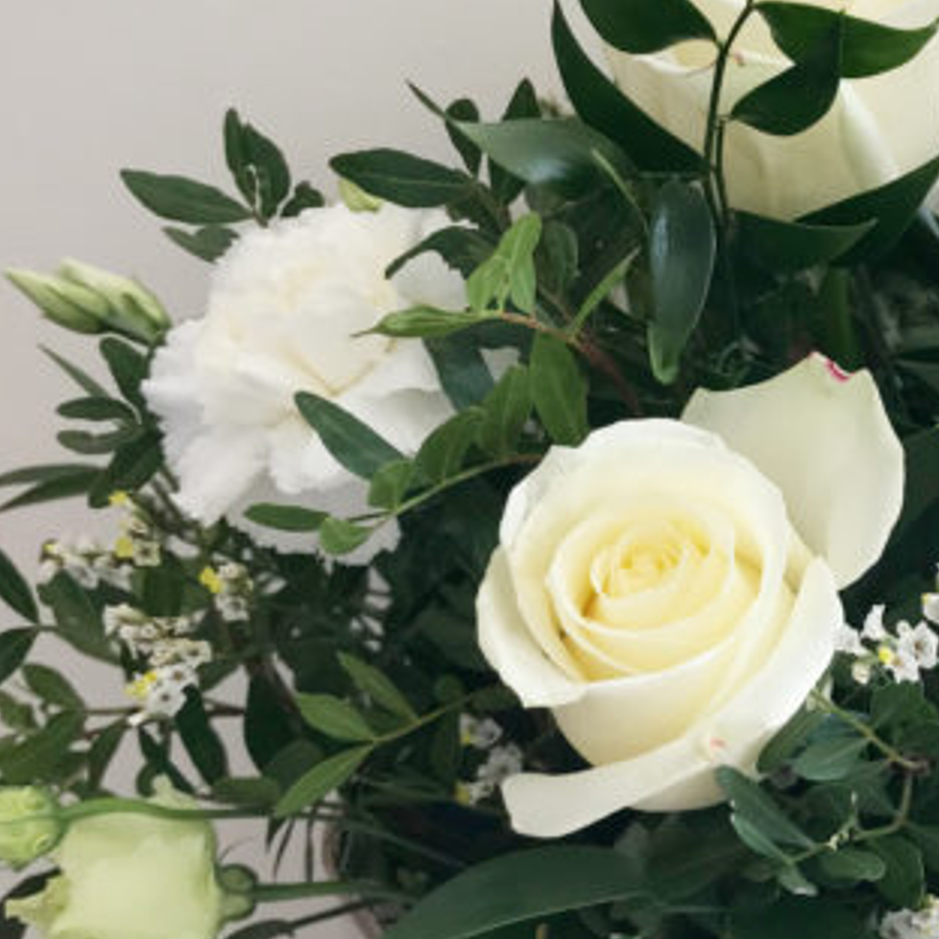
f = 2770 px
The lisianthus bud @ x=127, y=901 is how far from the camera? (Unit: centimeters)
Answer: 45.9 cm
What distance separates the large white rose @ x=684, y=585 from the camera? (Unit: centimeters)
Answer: 42.7 cm
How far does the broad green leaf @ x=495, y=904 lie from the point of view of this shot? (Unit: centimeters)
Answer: 45.0 cm
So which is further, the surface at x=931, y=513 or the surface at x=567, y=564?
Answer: the surface at x=931, y=513
